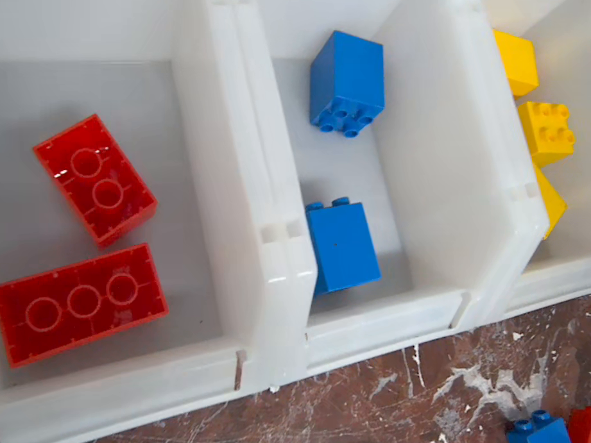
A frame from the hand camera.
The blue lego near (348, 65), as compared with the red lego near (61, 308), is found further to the right in the image.
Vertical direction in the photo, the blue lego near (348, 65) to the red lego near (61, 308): down.
